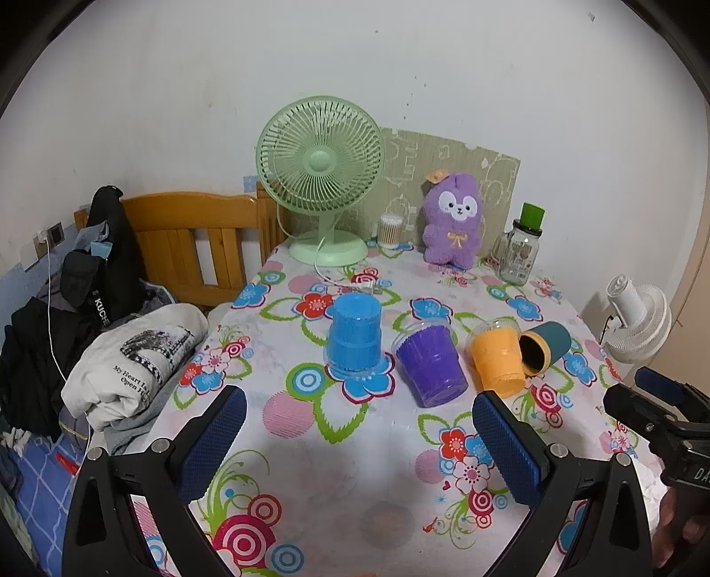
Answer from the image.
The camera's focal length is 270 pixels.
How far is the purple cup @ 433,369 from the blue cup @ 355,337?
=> Around 8.9 cm.
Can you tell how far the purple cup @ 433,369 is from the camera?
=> Around 26.8 cm.
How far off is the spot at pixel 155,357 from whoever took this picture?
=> Around 39.4 cm.
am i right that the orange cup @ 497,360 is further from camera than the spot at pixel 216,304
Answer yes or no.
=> No.
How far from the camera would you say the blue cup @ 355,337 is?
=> Around 29.4 cm.
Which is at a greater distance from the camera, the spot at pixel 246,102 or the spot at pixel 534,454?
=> The spot at pixel 246,102.
